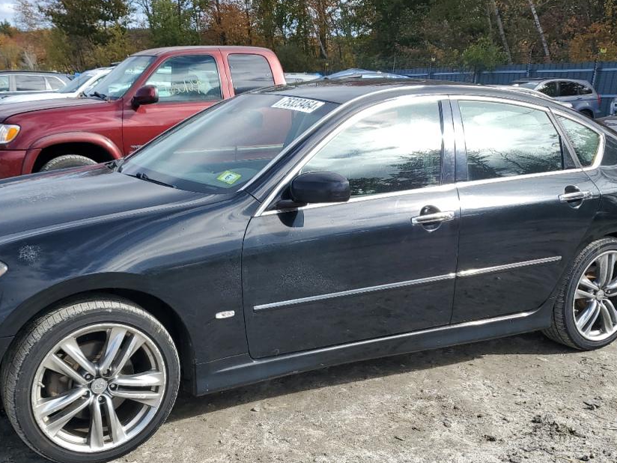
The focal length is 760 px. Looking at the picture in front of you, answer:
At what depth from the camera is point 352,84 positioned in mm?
4578

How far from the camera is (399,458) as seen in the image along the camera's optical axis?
11.5ft

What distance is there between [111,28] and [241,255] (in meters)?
50.1

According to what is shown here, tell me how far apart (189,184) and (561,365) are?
2490 mm

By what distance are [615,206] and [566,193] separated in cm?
41

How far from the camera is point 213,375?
3584 millimetres

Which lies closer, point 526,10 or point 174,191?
point 174,191

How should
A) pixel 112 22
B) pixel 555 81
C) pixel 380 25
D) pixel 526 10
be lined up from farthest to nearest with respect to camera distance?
1. pixel 112 22
2. pixel 380 25
3. pixel 526 10
4. pixel 555 81

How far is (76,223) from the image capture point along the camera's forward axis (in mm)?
3374

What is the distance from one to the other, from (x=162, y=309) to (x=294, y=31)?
48751 millimetres

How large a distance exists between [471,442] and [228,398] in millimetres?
1288

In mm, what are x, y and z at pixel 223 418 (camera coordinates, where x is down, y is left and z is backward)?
(956, 434, -3853)

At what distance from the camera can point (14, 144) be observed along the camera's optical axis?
8143 mm

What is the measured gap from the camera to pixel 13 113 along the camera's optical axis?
837 cm

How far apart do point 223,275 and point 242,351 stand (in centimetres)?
40

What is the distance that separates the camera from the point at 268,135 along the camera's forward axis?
4.25 metres

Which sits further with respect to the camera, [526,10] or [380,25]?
[380,25]

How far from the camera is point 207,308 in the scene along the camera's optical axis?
11.4 feet

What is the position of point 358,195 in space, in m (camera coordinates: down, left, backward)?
(-0.18, -0.25, -3.94)

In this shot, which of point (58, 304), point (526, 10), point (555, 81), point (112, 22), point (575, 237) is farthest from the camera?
point (112, 22)

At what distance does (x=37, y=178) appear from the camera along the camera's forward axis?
443 cm

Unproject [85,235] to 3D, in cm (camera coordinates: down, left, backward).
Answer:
(2, 98, -330)
